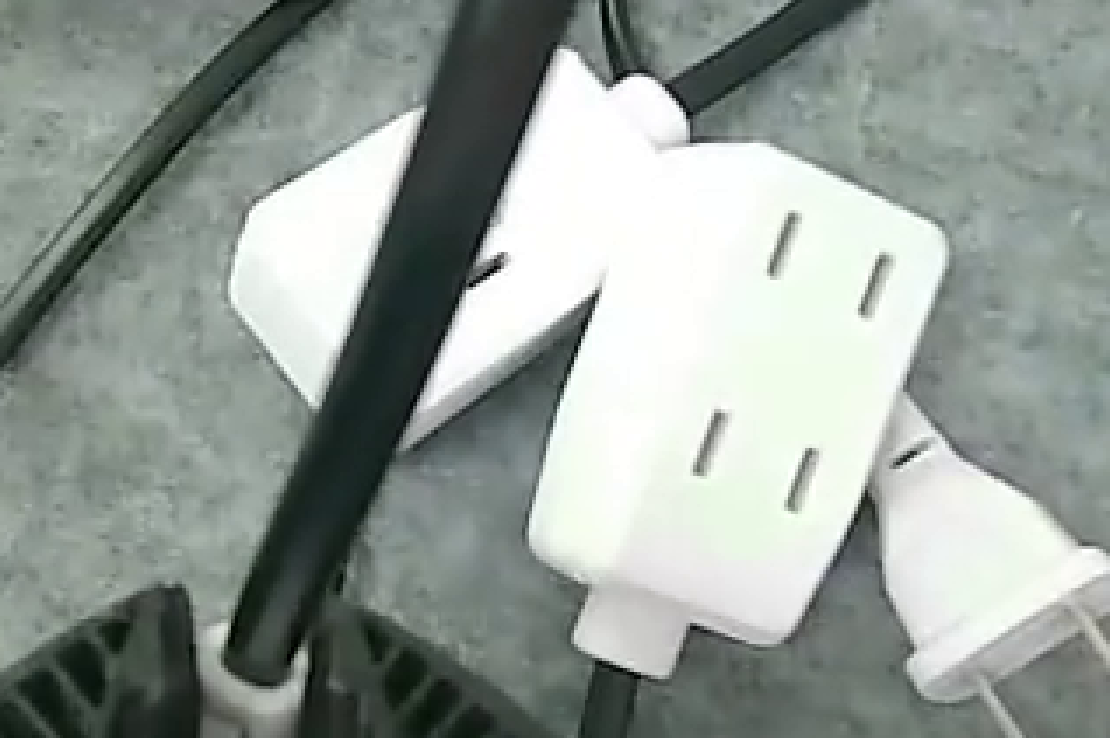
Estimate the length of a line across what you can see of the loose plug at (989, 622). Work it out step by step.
Actual size: about 2.3 cm
Opposite edges: (932, 697), (1062, 528)
Size in the image = sqrt((1062 - 932)^2 + (697 - 528)^2) = 213 px
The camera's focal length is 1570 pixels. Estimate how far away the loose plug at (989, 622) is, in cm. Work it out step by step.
Distance = focal length * actual size / size in the image = 1570 * 2.3 / 213 = 17.0 cm
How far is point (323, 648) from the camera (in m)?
0.13
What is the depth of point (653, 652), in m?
0.17
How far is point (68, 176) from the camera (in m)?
0.21
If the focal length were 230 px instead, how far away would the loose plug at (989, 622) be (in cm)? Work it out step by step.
Distance = focal length * actual size / size in the image = 230 * 2.3 / 213 = 2.5 cm
